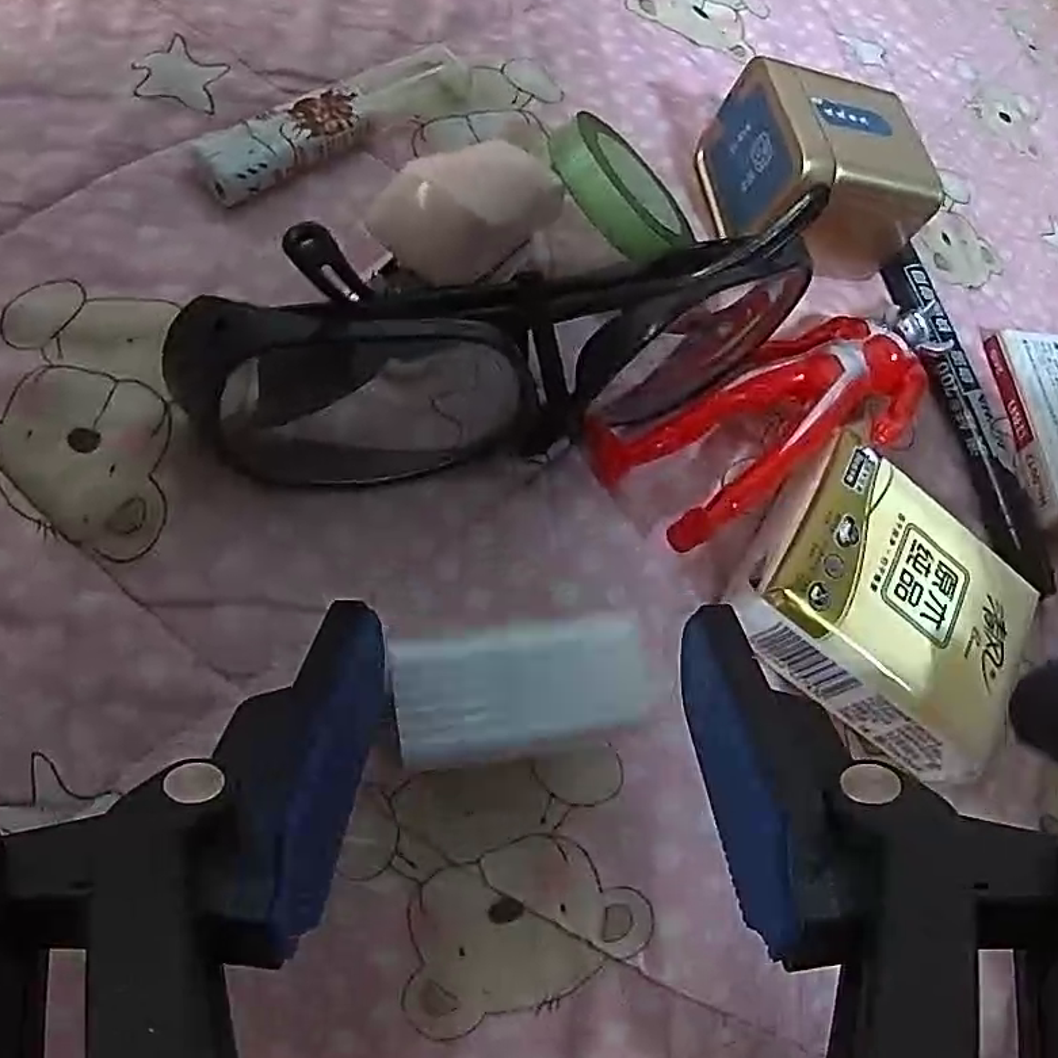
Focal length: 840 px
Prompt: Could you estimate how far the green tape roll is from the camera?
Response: Approx. 7.6 in

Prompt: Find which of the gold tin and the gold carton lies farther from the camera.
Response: The gold tin

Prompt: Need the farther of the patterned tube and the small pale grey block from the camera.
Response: The patterned tube

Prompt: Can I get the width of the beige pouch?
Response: Approx. 1.2 in

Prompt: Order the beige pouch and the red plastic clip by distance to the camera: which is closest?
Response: The beige pouch

